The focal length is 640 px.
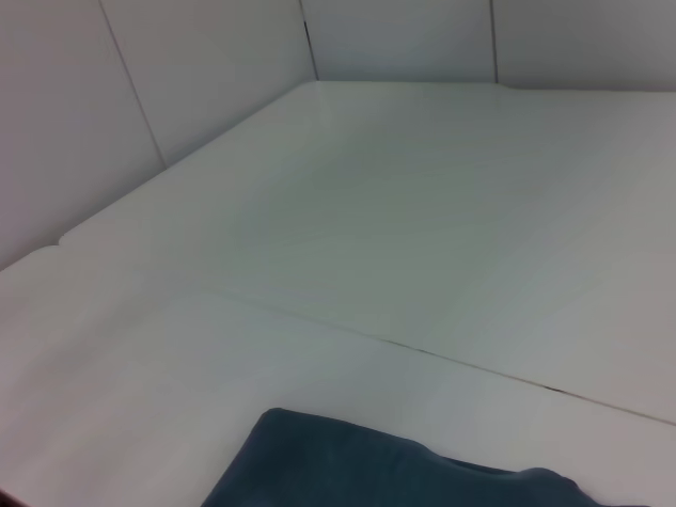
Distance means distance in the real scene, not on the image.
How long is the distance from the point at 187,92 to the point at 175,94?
0.076ft

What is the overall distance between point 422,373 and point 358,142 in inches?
19.54

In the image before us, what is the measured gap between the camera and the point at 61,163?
0.89m

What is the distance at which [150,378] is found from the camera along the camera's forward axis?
611 millimetres

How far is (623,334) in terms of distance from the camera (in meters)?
0.52

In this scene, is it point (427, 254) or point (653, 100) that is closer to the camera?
point (427, 254)

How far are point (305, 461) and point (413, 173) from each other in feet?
1.49

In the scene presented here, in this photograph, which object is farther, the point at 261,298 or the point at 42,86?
the point at 42,86

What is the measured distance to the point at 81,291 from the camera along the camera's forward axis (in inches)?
30.54

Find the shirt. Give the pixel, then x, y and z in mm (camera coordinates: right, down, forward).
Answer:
(370, 473), at (23, 157, 462)

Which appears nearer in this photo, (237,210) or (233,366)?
(233,366)

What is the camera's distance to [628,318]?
0.54 m

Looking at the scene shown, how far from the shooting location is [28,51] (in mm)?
823

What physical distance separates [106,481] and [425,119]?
671 mm

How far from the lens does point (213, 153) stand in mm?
1069

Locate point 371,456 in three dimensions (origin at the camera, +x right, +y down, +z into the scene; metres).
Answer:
(0.024, 0.148, 0.474)

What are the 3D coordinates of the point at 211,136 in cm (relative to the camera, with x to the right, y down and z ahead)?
(-21.4, -20.0, 110.7)

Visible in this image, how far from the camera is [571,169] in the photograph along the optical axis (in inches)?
29.67
